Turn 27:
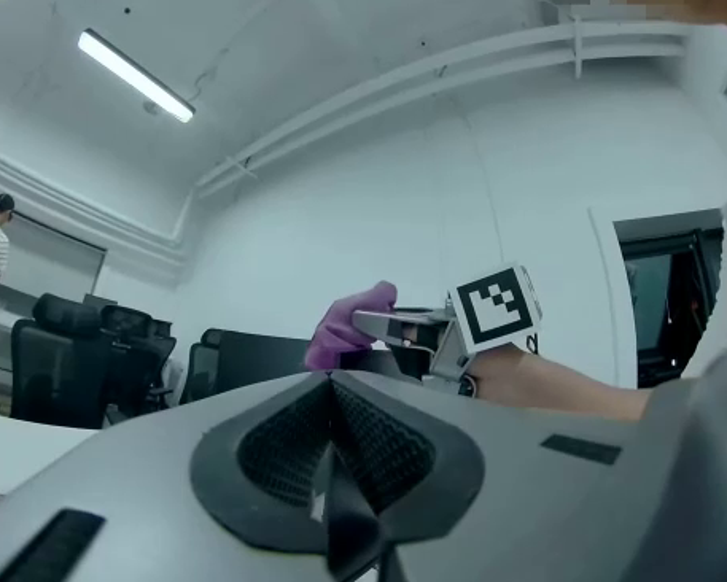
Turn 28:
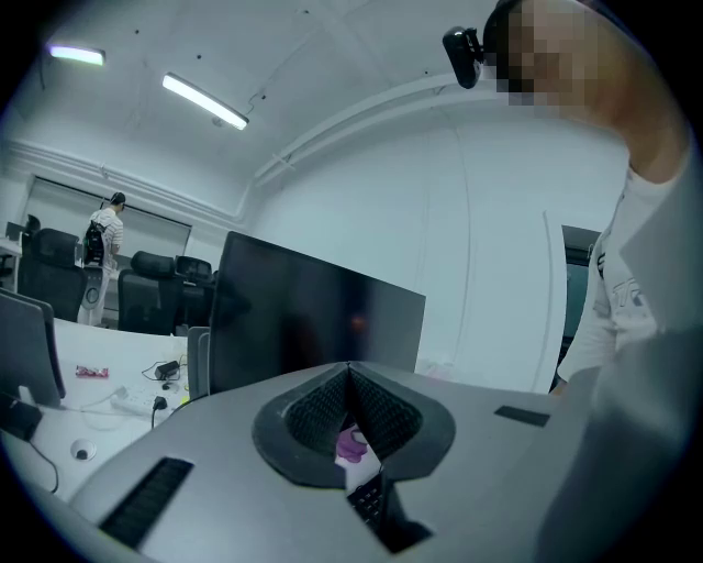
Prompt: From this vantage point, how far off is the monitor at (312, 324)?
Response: Roughly 26 cm.

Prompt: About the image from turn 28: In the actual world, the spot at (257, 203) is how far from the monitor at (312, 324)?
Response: About 373 cm apart.

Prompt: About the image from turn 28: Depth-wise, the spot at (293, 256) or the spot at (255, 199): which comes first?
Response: Closer: the spot at (293, 256)

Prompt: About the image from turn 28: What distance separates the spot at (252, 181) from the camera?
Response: I'd estimate 251 cm.

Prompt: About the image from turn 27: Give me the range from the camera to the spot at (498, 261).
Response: Approximately 122 cm.

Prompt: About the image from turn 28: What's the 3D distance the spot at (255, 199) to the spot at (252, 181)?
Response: I'd say 51 cm.

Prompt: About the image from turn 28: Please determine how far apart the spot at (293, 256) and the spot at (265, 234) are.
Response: It comes to 292 cm.

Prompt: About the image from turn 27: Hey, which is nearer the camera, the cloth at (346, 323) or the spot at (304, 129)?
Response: The cloth at (346, 323) sits closer.

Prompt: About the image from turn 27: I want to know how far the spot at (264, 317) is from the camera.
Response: Estimated at 195 cm.

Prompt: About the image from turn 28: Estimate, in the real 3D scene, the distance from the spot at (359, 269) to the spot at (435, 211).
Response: Looks like 76 cm.

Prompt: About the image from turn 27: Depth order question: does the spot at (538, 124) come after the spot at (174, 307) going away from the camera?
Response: Nope.

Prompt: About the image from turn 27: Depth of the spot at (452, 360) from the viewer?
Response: Estimated at 21 cm.

